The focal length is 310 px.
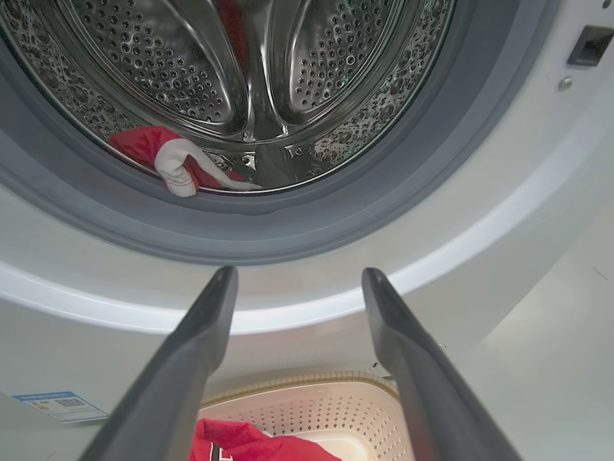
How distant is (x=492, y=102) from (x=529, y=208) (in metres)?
0.094

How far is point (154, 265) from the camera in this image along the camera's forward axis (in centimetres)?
22.3

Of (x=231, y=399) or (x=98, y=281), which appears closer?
(x=98, y=281)

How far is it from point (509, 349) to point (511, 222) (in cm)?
45.1

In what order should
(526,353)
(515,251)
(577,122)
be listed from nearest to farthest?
(577,122)
(515,251)
(526,353)

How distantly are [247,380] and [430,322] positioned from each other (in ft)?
0.687

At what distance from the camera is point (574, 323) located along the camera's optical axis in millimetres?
638

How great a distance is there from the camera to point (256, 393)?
0.321 meters

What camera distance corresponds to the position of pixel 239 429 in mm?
334

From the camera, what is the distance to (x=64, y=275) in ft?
0.697

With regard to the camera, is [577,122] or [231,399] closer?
[577,122]

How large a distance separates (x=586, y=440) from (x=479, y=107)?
23.69 inches

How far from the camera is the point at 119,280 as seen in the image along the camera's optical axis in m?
0.227

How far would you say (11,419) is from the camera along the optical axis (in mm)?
371

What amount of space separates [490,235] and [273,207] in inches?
7.08

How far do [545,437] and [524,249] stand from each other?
1.364ft

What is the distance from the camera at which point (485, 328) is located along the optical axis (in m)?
0.354

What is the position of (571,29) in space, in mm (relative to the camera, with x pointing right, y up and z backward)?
(138, 105, -160)

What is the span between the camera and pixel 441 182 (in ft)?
0.721

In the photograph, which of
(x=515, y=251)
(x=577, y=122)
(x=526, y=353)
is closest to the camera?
(x=577, y=122)

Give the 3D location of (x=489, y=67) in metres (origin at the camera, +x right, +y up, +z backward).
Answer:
(0.108, 0.096, -0.186)

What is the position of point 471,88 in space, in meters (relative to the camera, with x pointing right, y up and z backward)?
(0.104, 0.090, -0.200)
